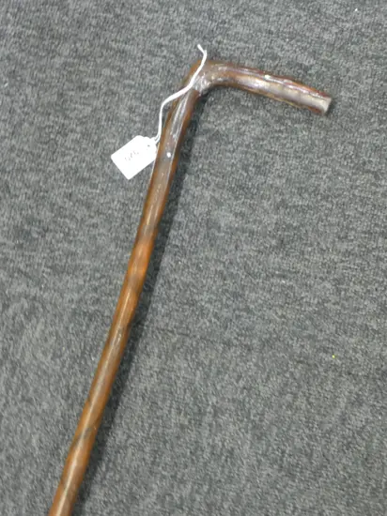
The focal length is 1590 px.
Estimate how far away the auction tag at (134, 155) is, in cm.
147.3
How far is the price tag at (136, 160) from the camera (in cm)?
147.3
